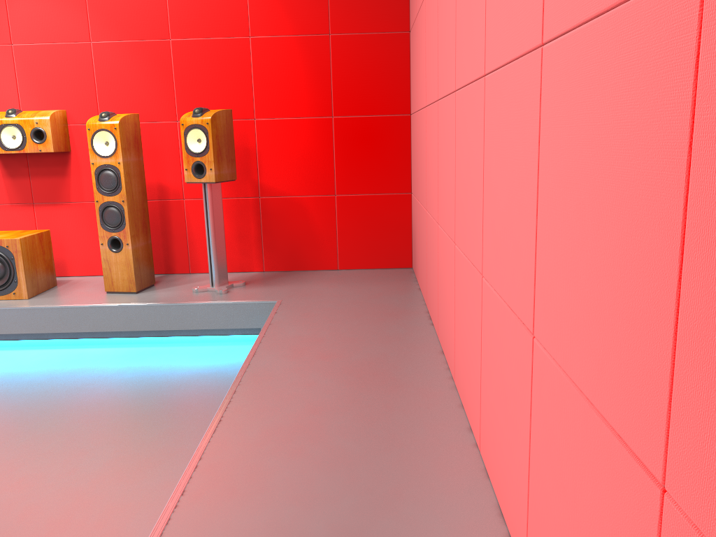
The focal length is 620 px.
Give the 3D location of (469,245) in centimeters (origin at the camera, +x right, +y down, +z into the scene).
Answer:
(32, -7, 180)

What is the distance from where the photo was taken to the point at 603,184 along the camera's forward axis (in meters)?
0.77

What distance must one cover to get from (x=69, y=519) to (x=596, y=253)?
179cm

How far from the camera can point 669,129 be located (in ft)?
1.97

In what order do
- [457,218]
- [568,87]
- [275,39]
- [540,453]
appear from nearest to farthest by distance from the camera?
[568,87] → [540,453] → [457,218] → [275,39]

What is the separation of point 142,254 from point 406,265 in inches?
65.9

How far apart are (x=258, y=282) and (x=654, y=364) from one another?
3.37 metres

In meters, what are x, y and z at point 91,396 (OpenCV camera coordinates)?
(-1.21, 0.58, 2.81)

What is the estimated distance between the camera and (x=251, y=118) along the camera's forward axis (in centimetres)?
397

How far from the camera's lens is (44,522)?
1.87 metres

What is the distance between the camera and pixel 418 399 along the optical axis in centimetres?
207

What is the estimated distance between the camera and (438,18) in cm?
241

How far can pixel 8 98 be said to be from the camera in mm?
3961

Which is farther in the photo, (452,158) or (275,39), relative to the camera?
(275,39)

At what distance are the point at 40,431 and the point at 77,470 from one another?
43cm

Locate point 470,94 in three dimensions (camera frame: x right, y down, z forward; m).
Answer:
(0.31, -0.48, 1.71)

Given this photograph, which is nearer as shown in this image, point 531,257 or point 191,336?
point 531,257

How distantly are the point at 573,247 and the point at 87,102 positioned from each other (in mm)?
3830

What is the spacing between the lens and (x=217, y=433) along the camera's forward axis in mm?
1874

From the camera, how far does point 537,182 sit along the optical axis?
1068mm

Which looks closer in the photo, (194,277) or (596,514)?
(596,514)

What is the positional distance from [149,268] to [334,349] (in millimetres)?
1722

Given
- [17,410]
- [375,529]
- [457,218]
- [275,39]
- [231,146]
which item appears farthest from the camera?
[275,39]
